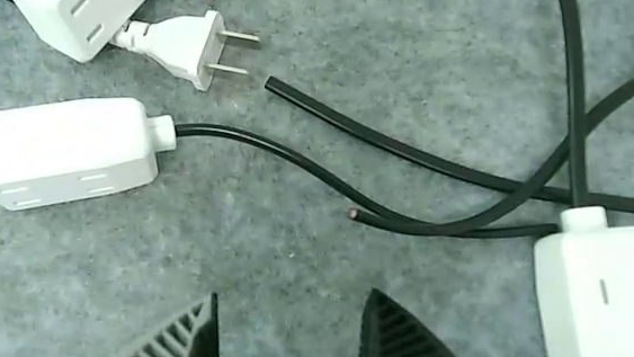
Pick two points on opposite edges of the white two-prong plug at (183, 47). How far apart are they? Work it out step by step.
Actual size ≈ 2.1 cm
Endpoints: (171, 72), (200, 16)
Apparent size = √((200 − 171)² + (72 − 16)²) = 63 px
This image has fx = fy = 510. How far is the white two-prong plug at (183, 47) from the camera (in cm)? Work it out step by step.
Depth = focal length × actual size / apparent size = 510 × 2.1 / 63 = 17.0 cm
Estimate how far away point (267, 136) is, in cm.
17.5
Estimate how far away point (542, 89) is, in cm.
18.4
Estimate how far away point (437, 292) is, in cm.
16.4
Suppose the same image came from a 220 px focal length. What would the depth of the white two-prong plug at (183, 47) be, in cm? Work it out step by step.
Depth = focal length × actual size / apparent size = 220 × 2.1 / 63 = 7.3 cm
